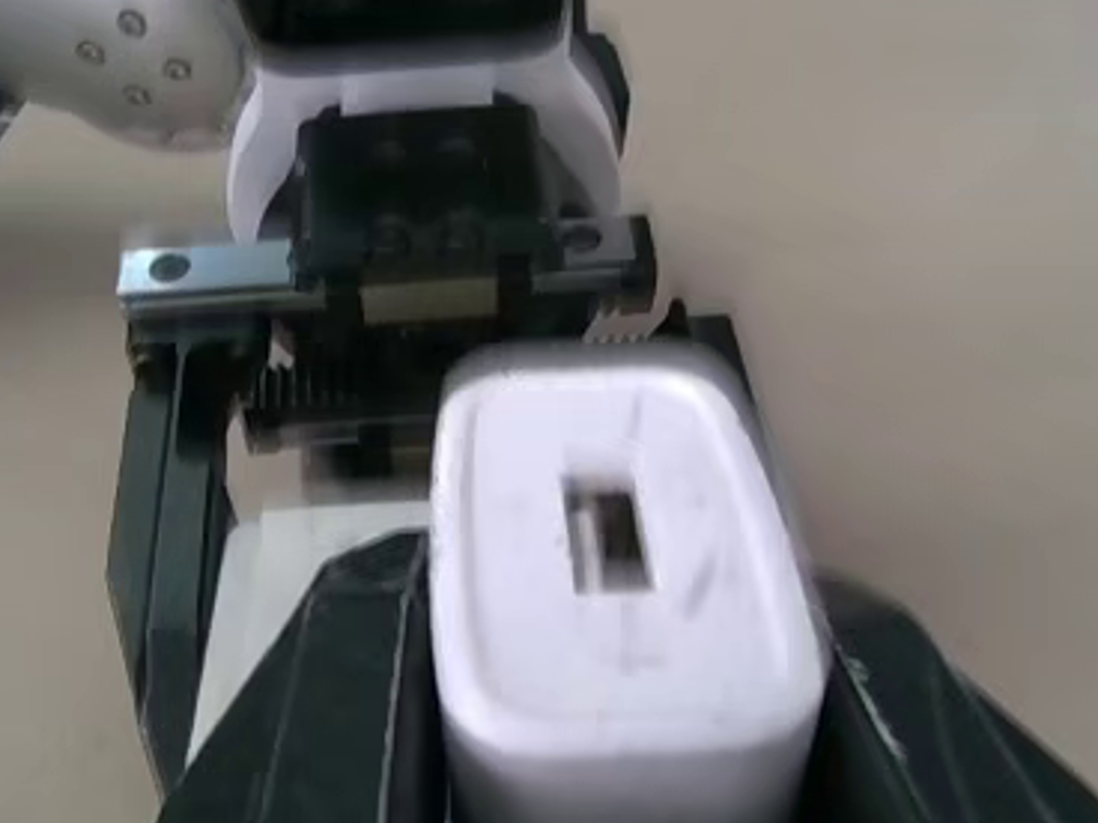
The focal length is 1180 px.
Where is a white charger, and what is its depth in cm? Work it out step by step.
Location: (631, 657)
Edges: (449, 751), (812, 727)
Apparent span = √((812 − 449)² + (751 − 727)²) = 364 px
Actual span ≈ 2.1 cm
Distance from the camera = focal length × actual span / apparent span = 1180 × 2.1 / 364 = 6.8 cm
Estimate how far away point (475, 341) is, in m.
0.176
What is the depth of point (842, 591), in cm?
8.2
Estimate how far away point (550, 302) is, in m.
0.168
